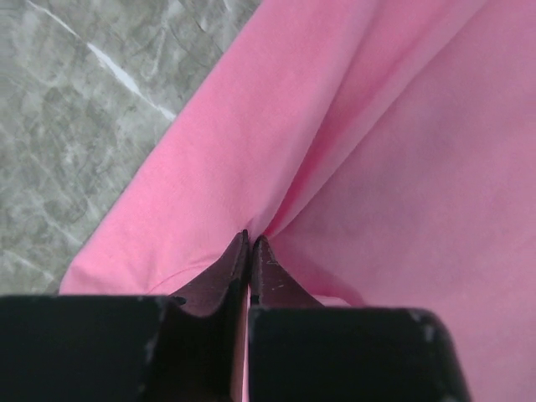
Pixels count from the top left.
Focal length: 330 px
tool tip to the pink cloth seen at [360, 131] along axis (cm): 4
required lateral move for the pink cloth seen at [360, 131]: right
